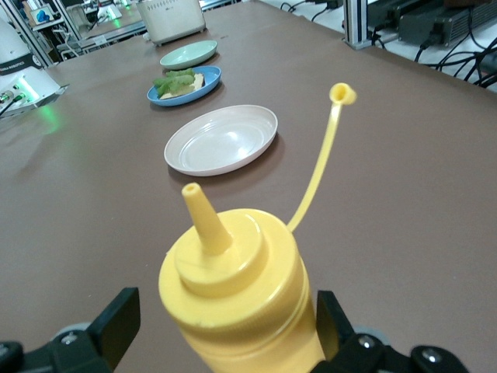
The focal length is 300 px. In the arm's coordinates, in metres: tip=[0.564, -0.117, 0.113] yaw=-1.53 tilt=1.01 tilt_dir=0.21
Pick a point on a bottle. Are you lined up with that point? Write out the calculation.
Bottle: at (235, 289)
Going straight down, the gripper lands at: (230, 297)
Offset right in the picture ≈ 0.020 m
Offset up in the picture ≈ -0.030 m (measured in the arm's xy plane; from this camera angle, the point appears above the landing spot)
Picture right, in the arm's axes = (cos(yaw), sin(yaw)) = (cos(-1.53), sin(-1.53)) = (0.041, -0.999)
Picture up, in the arm's axes = (-sin(yaw), cos(yaw)) = (0.999, 0.041)
Move = offset right × picture right + offset up × picture up = 0.020 × (0.041, -0.999) + (-0.030) × (0.999, 0.041) = (-0.029, -0.021) m
Goal = tip + move = (0.564, -0.117) + (-0.029, -0.021) = (0.535, -0.138) m
Distance to move = √((-0.029)² + (-0.021)²) = 0.036 m
Lined up (within 0.02 m)? 0.036 ≥ 0.02, so no
